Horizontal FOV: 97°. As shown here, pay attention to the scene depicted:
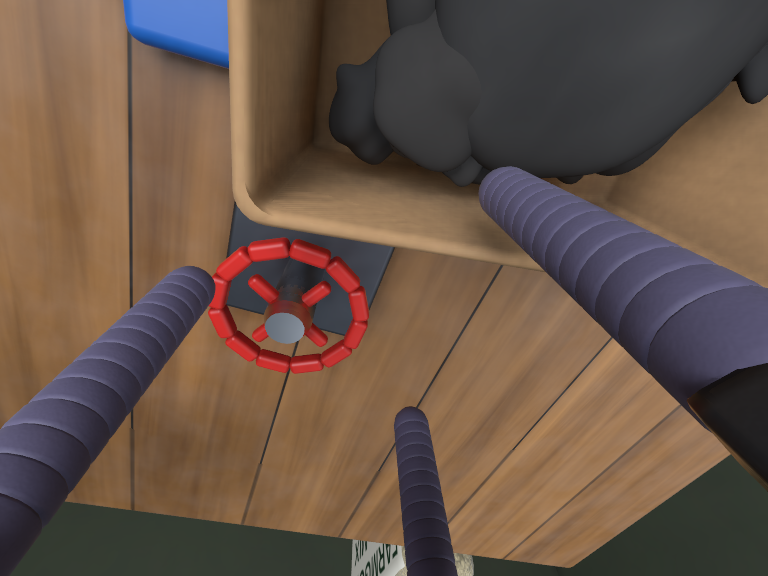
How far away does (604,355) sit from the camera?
33.4 centimetres

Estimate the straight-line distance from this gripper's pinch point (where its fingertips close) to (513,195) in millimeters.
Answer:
73

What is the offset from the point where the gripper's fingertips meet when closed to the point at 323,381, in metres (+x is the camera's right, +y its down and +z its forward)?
(-0.054, 0.085, 0.197)

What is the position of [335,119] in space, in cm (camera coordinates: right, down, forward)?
(-2.0, -7.1, 14.3)

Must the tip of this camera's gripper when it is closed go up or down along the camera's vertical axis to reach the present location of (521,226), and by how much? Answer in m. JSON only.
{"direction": "up", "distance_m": 0.023}

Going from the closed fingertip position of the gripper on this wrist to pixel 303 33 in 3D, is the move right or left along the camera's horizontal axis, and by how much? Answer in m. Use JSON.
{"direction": "left", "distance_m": 0.028}

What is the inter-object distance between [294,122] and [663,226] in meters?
0.21

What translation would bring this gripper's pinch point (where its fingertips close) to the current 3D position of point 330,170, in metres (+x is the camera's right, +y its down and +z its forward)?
(-0.020, -0.066, 0.028)

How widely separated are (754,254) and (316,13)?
0.756 feet

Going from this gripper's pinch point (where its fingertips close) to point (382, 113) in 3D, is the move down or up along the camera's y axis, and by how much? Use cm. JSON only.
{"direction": "up", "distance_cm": 7.5}

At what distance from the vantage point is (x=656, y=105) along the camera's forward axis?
0.12m

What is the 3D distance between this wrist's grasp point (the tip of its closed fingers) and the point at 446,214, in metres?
0.05

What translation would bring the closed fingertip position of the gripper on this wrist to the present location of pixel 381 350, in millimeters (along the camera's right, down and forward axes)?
(4, 51, 179)

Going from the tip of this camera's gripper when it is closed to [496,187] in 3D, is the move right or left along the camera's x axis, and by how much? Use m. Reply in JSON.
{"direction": "right", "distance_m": 0.040}

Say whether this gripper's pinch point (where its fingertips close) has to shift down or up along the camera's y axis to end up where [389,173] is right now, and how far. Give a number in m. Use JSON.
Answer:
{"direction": "up", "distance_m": 0.072}

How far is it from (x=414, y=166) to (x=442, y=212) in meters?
0.10

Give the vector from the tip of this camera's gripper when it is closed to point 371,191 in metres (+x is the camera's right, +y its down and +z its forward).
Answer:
(0.001, -0.051, 0.009)

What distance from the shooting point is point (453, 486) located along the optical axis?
1.452 feet

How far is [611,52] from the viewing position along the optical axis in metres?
0.11

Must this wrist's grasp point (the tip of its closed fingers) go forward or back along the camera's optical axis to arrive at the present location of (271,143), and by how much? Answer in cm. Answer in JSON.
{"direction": "back", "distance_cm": 2.2}
